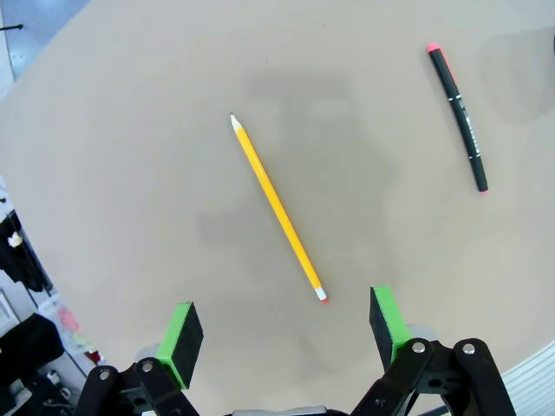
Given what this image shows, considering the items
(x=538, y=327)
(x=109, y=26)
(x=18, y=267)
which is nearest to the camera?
(x=109, y=26)

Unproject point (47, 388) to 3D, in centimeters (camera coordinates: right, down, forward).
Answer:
(-170.6, 128.2, 160.4)

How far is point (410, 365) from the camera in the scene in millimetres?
88

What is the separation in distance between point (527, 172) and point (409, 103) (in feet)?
0.458

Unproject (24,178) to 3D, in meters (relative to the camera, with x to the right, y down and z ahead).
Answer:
(-0.310, -0.044, 0.294)

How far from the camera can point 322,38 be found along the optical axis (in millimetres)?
226

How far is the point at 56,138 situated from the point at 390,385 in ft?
1.187

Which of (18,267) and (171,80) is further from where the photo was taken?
(18,267)

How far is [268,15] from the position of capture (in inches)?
8.86

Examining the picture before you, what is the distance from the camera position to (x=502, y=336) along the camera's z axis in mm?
278

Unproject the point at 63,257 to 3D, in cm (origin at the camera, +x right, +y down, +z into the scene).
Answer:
(-25.7, 5.1, 31.3)

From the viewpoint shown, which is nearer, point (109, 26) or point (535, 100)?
point (535, 100)

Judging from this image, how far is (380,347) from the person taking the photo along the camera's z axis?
0.390 feet

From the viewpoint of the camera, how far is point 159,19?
0.766ft

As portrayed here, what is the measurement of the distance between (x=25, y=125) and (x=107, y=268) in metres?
0.202

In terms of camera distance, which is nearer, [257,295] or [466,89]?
[466,89]

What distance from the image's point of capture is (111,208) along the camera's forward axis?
11.31 inches

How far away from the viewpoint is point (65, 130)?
0.891 ft

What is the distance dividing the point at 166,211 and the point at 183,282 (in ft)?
0.241

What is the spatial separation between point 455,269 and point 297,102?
210 millimetres

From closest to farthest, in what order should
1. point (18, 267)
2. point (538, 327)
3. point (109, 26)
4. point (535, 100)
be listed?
point (535, 100), point (109, 26), point (538, 327), point (18, 267)

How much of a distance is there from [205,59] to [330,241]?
0.191 meters

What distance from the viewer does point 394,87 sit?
0.757ft
